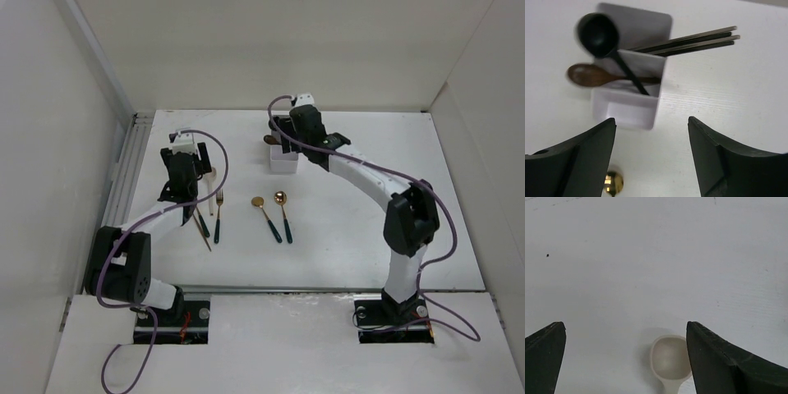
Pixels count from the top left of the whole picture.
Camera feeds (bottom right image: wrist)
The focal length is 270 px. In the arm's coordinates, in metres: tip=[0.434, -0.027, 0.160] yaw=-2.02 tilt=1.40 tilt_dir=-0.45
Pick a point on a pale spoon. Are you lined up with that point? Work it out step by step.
Pale spoon: pixel (670, 359)
Going straight down, the gripper lands at: (627, 382)
Offset right in the picture ≈ 0.045 m
Offset up in the picture ≈ 0.020 m
Picture right, in the arm's axes = (cos(yaw), sin(yaw)) = (cos(-2.02), sin(-2.02)) = (-0.434, -0.901)
Picture up, in the arm's axes = (-sin(yaw), cos(yaw)) = (0.901, -0.434)
Move = offset right · picture right + offset up · picture up = 0.045 · (-0.434, -0.901) + 0.020 · (0.901, -0.434) = (-0.002, -0.049) m
New position = tip + move = (0.434, -0.027) + (-0.002, -0.049) = (0.432, -0.076) m
Length of the move = √((-0.002)² + (-0.049)²) = 0.049 m
Lined up (within 0.02 m)? 0.049 ≥ 0.02, so no
